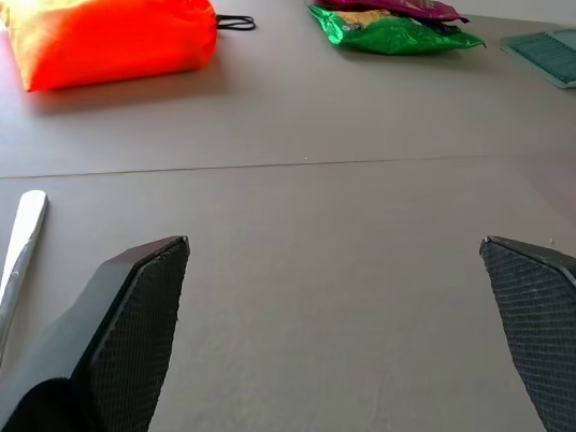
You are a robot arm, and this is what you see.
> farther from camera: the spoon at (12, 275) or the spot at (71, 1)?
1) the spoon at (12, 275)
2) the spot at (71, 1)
2
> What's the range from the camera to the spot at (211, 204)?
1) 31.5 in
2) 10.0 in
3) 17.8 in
2
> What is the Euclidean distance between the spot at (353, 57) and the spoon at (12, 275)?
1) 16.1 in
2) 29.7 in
1
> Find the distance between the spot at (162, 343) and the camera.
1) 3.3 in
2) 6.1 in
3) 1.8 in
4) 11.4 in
1
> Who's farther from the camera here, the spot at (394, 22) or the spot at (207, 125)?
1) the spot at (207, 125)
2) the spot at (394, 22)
2
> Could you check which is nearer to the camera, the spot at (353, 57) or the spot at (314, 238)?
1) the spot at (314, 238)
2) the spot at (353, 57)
1
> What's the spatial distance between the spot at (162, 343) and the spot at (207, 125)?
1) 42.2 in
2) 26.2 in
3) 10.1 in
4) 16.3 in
3
